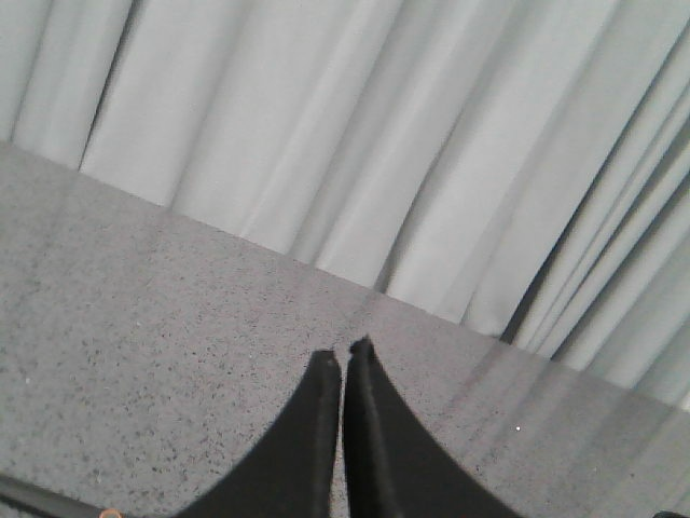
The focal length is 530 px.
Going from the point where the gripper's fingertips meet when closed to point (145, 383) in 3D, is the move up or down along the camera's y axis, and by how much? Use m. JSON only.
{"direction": "down", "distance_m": 0.066}

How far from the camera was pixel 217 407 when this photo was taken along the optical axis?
37.6 cm

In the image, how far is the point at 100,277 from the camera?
0.447 m

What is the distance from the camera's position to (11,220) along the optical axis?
1.495 ft

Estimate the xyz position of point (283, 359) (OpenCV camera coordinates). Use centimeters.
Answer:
(-5.5, 10.8, 46.9)

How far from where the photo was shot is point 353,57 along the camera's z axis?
1.923 feet

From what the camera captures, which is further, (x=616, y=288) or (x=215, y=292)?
(x=616, y=288)

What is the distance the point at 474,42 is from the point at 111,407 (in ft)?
1.748

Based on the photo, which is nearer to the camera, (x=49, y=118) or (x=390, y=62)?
(x=49, y=118)

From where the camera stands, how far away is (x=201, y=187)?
2.143ft

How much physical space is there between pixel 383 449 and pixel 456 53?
604mm

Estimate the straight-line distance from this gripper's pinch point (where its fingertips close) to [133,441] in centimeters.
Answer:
25.0

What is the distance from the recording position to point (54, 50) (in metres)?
0.540

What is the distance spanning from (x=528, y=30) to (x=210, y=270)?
0.467m

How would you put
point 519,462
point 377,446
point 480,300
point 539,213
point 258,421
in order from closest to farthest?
point 377,446, point 258,421, point 519,462, point 539,213, point 480,300

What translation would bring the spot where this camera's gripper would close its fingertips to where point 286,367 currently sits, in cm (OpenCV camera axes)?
(-5.1, 8.0, 34.5)

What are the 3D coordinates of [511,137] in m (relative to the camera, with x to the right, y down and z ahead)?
(0.211, -0.127, 0.680)

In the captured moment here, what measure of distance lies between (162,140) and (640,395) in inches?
33.49

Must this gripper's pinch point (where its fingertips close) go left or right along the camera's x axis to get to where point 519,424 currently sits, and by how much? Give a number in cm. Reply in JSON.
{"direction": "right", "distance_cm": 18.9}

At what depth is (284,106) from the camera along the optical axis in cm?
61.6

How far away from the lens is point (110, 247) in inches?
19.51

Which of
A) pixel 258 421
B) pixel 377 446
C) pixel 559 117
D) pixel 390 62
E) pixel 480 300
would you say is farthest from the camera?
pixel 480 300

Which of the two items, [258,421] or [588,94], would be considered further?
[588,94]

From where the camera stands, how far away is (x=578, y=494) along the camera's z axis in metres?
0.513

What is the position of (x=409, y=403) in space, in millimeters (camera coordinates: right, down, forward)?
(61, 158, 510)

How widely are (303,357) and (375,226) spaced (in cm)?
25.5
